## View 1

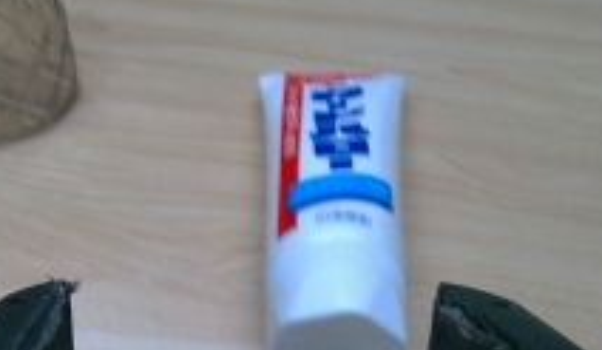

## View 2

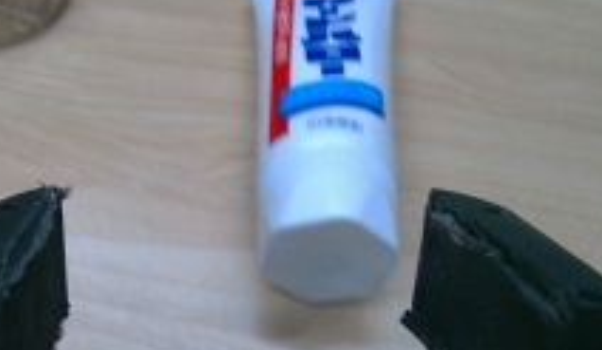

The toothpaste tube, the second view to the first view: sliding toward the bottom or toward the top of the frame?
Toward the bottom
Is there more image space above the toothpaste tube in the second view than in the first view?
No
